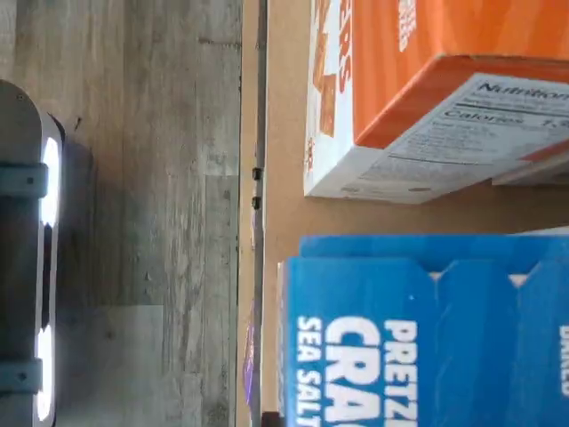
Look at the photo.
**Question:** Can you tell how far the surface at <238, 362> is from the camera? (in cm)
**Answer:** about 96.5 cm

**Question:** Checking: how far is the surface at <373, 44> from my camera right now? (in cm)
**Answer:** about 16.7 cm

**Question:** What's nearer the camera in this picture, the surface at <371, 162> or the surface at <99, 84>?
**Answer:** the surface at <371, 162>

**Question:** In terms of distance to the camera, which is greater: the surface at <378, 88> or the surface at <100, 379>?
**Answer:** the surface at <100, 379>

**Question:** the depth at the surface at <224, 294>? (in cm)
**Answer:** about 101.5 cm

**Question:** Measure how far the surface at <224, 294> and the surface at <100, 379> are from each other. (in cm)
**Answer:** about 26.6 cm

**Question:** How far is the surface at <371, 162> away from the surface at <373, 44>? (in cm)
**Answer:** about 5.9 cm

